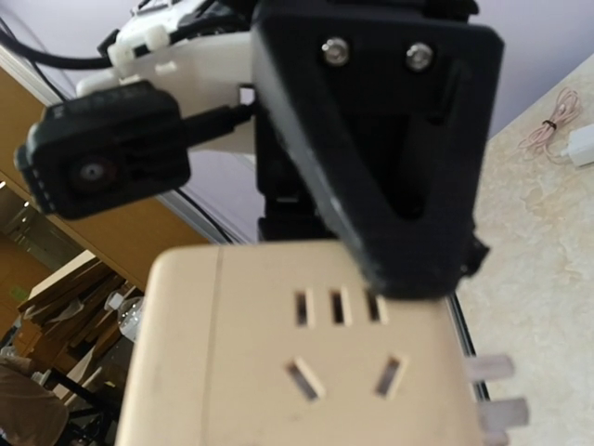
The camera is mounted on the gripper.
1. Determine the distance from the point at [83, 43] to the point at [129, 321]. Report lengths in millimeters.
522 mm
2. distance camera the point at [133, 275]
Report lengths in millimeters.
1511 mm
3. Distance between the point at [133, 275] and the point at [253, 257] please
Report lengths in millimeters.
1522 mm
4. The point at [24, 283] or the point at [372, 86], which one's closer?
the point at [372, 86]
